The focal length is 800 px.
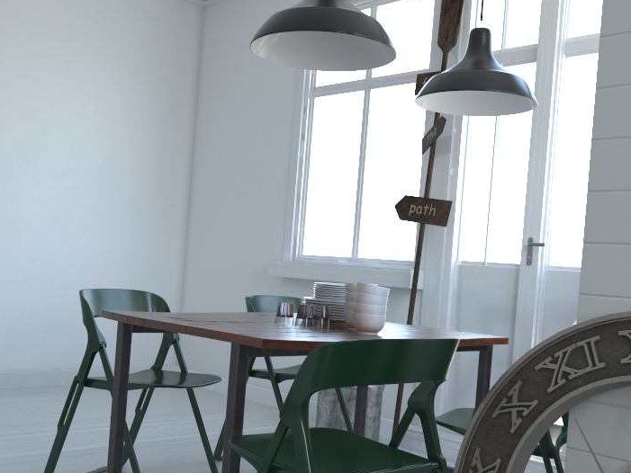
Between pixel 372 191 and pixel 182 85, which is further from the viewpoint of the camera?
pixel 182 85

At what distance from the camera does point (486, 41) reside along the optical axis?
4373 millimetres

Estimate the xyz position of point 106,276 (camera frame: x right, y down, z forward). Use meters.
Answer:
(-1.88, 0.36, 7.11)

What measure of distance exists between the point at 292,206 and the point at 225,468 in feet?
13.3

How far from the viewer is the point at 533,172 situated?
511 centimetres

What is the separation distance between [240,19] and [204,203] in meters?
1.72

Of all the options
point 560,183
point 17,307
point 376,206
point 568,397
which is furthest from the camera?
point 17,307

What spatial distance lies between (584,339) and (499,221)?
124 inches

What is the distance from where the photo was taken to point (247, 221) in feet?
23.2

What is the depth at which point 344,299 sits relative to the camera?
12.1ft

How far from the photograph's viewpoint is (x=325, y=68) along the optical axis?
12.8ft

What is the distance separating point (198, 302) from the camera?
7487 millimetres

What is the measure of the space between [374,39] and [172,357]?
500 centimetres

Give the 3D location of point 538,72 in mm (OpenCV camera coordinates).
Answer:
(1399, -1028, 5145)

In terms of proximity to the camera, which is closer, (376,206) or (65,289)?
(376,206)

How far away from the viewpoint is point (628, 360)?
83.9 inches

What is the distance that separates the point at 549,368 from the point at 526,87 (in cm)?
228

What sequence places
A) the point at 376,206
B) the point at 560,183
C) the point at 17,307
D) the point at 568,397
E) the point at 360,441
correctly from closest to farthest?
the point at 568,397
the point at 360,441
the point at 560,183
the point at 376,206
the point at 17,307

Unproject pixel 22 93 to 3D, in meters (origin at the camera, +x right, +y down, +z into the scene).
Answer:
(-2.41, -1.18, 6.53)

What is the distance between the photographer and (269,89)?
7006 mm

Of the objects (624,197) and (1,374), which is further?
(1,374)

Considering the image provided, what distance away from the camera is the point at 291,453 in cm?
256

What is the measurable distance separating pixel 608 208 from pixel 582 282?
22cm
